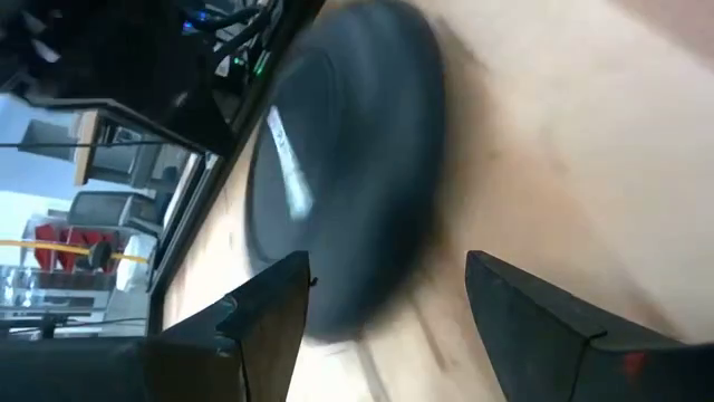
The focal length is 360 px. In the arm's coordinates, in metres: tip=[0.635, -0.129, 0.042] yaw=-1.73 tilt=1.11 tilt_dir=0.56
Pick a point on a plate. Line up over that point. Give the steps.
Plate: pixel (347, 168)
Spot straight below the gripper: (465, 280)
Offset right in the image ≈ -0.044 m
Offset up in the image ≈ 0.057 m
Image right, in the arm's axes = (cos(yaw), sin(yaw)) = (cos(-1.73), sin(-1.73)) = (-0.159, -0.987)
Image up, in the arm's axes = (-sin(yaw), cos(yaw)) = (0.987, -0.159)
Move = offset right * image right + offset up * image up = -0.044 * (-0.159, -0.987) + 0.057 * (0.987, -0.159) = (0.063, 0.034) m
Goal = tip + move = (0.635, -0.129) + (0.063, 0.034) = (0.698, -0.095) m
Distance to move = sqrt(0.063^2 + 0.034^2) = 0.072 m
Lined up to begin with (within 0.02 m)? 0.072 >= 0.02, so no
